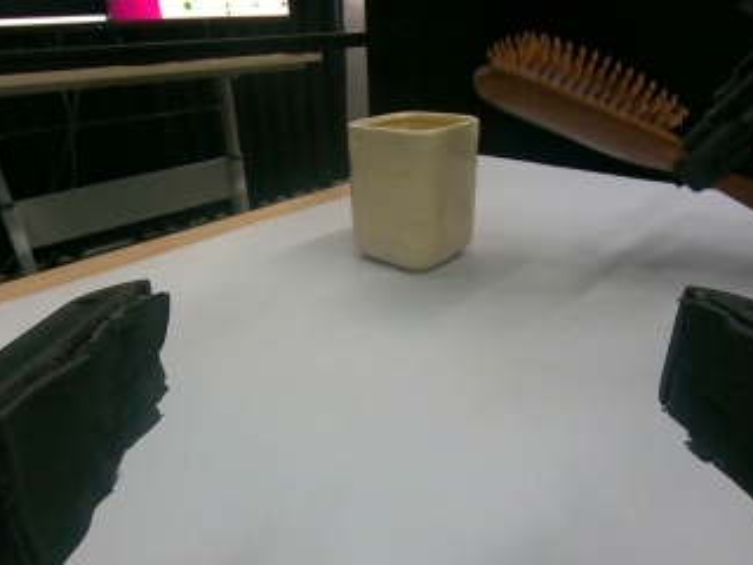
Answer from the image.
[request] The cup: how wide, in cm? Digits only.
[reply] 9.6
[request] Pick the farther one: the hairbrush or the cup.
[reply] cup
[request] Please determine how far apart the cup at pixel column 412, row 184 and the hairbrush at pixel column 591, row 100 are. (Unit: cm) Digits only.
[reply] 12.6
